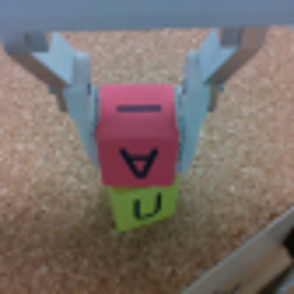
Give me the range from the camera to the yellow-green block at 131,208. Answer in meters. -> 0.188 m or so.
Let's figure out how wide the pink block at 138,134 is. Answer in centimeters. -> About 3.5 cm.
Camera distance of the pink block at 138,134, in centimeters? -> Maybe 16.0 cm.
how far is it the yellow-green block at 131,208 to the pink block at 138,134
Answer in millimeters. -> It's about 46 mm.
